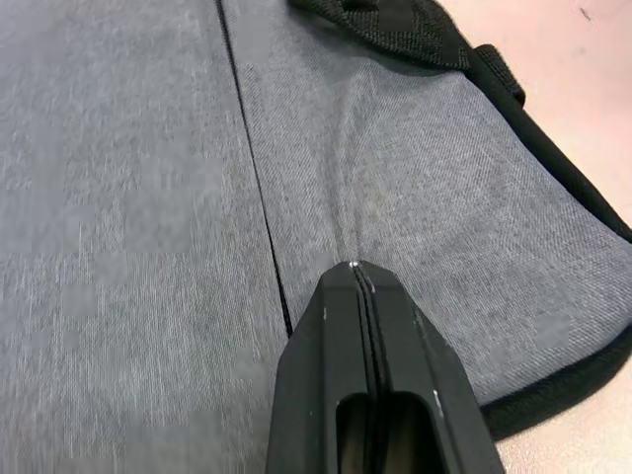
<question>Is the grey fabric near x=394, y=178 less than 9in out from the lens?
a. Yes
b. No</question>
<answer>a. Yes</answer>
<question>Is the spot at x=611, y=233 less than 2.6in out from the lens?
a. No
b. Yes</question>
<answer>a. No</answer>
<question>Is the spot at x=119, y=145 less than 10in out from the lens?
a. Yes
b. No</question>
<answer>a. Yes</answer>
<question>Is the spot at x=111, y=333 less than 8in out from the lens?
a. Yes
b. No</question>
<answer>a. Yes</answer>
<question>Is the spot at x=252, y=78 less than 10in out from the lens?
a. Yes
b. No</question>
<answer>a. Yes</answer>
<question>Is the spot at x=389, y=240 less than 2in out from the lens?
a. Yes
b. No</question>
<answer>b. No</answer>
